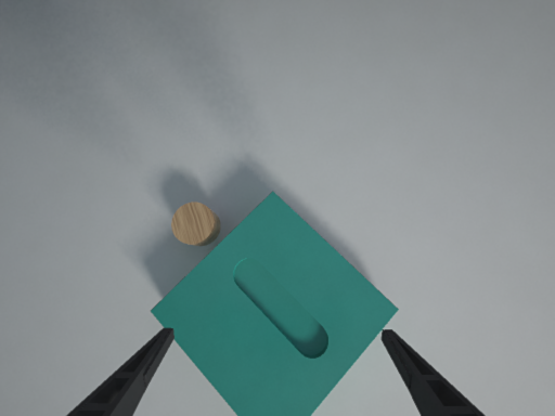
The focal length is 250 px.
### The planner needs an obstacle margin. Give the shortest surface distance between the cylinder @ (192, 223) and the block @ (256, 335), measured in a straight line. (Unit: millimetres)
11

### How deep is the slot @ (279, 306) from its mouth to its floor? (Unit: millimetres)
7

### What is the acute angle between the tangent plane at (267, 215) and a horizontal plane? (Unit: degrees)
0

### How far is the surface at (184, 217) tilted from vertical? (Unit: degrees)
90

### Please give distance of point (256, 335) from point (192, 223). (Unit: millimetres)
94

